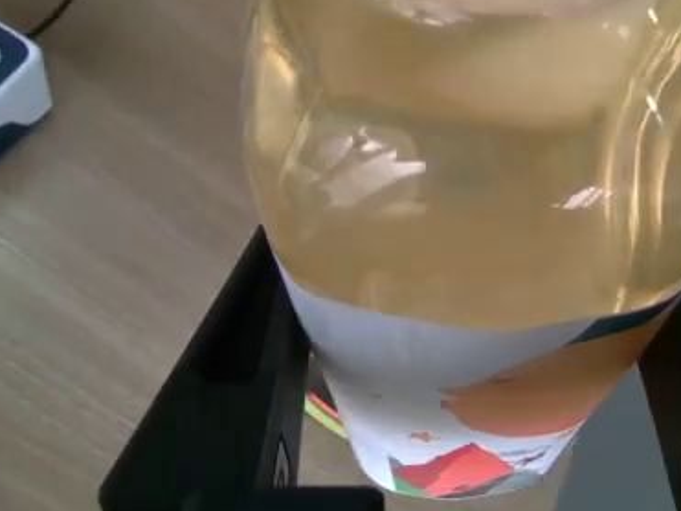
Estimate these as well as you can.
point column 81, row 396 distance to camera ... 38.1 cm.
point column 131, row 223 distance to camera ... 42.4 cm.
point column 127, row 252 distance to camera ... 41.7 cm.
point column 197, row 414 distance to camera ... 7.8 cm.
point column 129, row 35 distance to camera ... 46.9 cm.
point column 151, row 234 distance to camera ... 42.6 cm.
